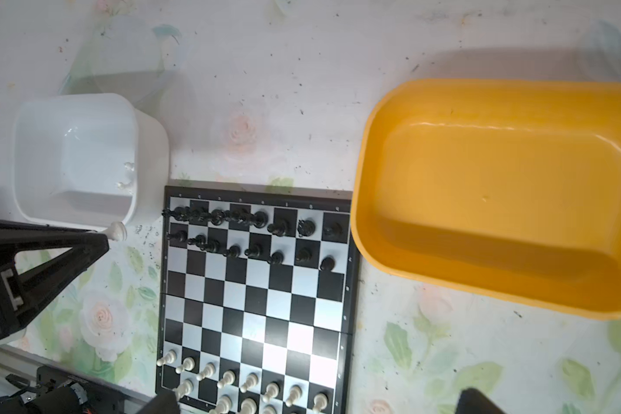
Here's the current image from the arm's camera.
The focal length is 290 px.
Is the yellow plastic tray at (473, 252) on the gripper's right or left side? Return JSON.
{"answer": "right"}
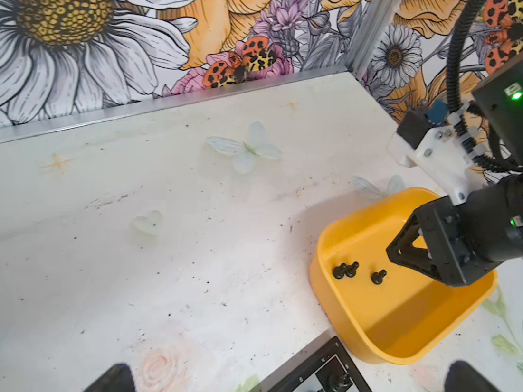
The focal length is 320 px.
Is the yellow tray at (399, 335) on the gripper's right or left side? Return JSON.
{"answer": "right"}
